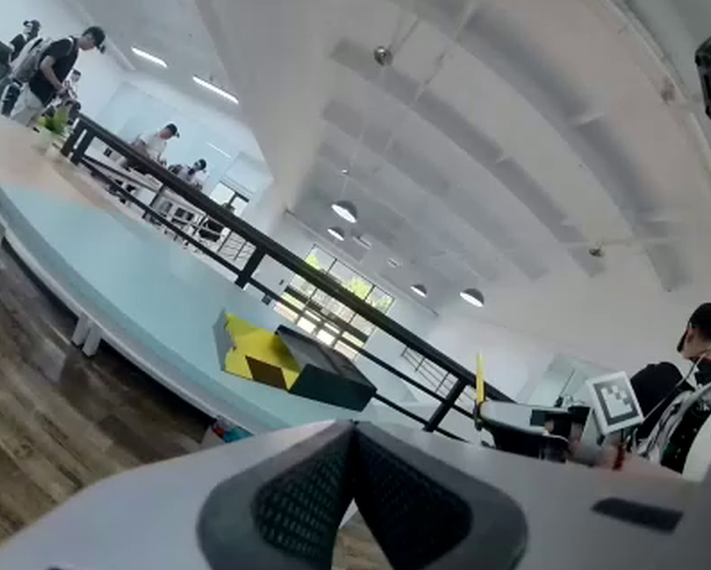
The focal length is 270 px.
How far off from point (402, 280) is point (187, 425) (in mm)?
6004

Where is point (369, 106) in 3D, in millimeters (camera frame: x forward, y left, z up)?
(3609, -213, 2638)

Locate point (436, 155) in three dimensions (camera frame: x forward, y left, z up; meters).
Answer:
(3.812, -1.217, 1.973)

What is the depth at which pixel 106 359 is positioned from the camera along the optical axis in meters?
1.092

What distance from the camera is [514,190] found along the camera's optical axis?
345.9 cm

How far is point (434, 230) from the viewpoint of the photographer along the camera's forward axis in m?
5.183

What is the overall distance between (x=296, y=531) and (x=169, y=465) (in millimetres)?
44

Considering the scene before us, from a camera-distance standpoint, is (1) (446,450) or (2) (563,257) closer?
(1) (446,450)

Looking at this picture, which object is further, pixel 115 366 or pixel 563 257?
pixel 563 257

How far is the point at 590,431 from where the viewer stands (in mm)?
207

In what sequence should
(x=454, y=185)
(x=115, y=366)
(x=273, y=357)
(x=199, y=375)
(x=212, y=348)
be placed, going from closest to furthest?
(x=199, y=375) → (x=212, y=348) → (x=273, y=357) → (x=115, y=366) → (x=454, y=185)

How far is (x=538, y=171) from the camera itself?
300.2 centimetres

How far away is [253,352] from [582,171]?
371.2cm

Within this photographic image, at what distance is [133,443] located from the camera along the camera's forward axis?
0.812 metres

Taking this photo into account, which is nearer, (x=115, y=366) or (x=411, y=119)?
(x=115, y=366)

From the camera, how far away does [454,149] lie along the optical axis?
3.561m

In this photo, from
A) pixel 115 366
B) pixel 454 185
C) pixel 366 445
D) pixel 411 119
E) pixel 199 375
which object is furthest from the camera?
pixel 454 185

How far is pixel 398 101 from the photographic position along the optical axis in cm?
328.0

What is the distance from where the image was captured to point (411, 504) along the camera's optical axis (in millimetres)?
70

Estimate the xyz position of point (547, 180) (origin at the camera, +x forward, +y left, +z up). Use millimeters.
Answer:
(3012, -2503, 1388)

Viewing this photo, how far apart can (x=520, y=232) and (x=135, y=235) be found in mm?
4913

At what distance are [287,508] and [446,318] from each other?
7.347 m

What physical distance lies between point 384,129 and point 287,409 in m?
4.317
